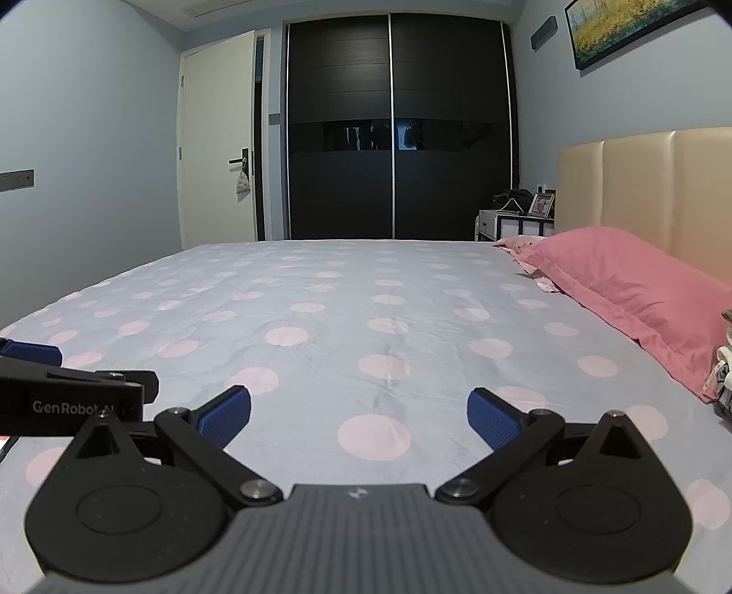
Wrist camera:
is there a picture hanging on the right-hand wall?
Yes, a framed picture hangs high on the right wall.
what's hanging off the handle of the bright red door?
The door is actually white or cream, and a small light-coloured bag or cloth hangs from its handle.
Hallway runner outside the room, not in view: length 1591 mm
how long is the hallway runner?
1591 mm
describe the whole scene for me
It's a bedroom seen from just above a bed with a pale grey, pink-dotted cover, with a black gripper with blue pads in the foreground. A pink pillow lies on the right by a cream padded headboard. At the back are a pale door standing open and a tall dark sliding wardrobe.
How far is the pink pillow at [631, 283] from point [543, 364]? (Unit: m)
0.362 m
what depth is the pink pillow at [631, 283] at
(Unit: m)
0.566 m
